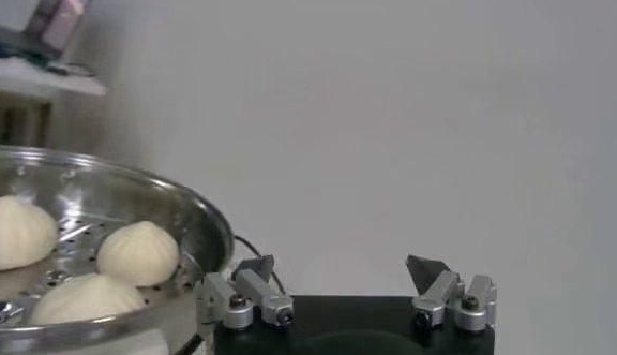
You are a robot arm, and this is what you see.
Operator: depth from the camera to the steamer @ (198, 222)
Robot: Estimated at 0.411 metres.
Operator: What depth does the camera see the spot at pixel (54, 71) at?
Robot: About 0.894 metres from the camera.
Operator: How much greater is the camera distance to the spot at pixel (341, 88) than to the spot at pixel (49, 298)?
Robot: 0.309 metres more distance.
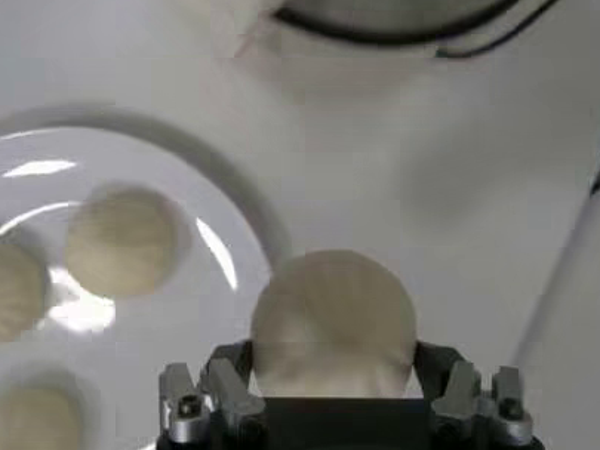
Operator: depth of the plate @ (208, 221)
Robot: Estimated at 0.396 metres.
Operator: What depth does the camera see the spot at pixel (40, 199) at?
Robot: About 0.383 metres from the camera.
